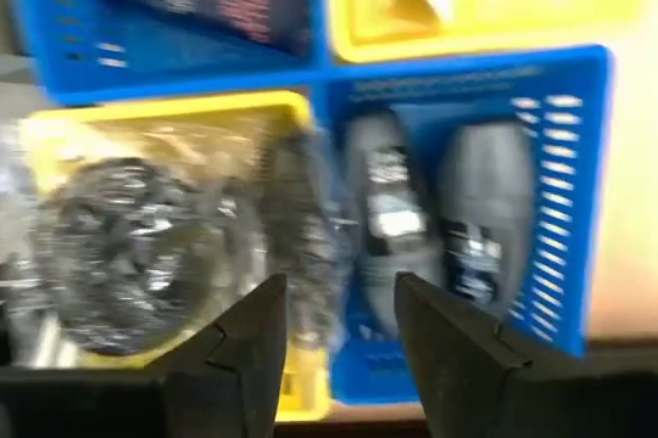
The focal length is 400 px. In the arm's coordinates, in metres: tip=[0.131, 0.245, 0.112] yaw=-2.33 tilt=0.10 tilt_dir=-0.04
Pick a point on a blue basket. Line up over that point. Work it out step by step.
Blue basket: at (555, 194)
Going straight down, the gripper lands at: (336, 231)
Offset right in the image ≈ 0.098 m
Offset up in the image ≈ 0.012 m
Image right, in the arm's axes = (cos(yaw), sin(yaw)) = (cos(-2.33), sin(-2.33)) = (-0.688, -0.725)
Image up, in the arm's axes = (-sin(yaw), cos(yaw)) = (0.725, -0.688)
Move = offset right · image right + offset up · image up = 0.098 · (-0.688, -0.725) + 0.012 · (0.725, -0.688) = (-0.059, -0.079) m
Goal = tip + move = (0.131, 0.245) + (-0.059, -0.079) = (0.072, 0.166) m
Distance to move = √((-0.059)² + (-0.079)²) = 0.099 m
Lined up to begin with (within 0.02 m)? 0.099 ≥ 0.02, so no
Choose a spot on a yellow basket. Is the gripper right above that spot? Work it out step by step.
Yellow basket: at (173, 108)
Going straight down, the gripper lands at: (336, 231)
Offset right in the image ≈ -0.065 m
Offset up in the image ≈ 0.047 m
Image right, in the arm's axes = (cos(yaw), sin(yaw)) = (cos(-2.33), sin(-2.33)) = (-0.688, -0.725)
Image up, in the arm's axes = (-sin(yaw), cos(yaw)) = (0.725, -0.688)
Move = offset right · image right + offset up · image up = -0.065 · (-0.688, -0.725) + 0.047 · (0.725, -0.688) = (0.079, 0.015) m
Goal = tip + move = (0.131, 0.245) + (0.079, 0.015) = (0.210, 0.260) m
Distance to move = √(0.079² + 0.015²) = 0.080 m
Lined up (within 0.02 m)? 0.080 ≥ 0.02, so no
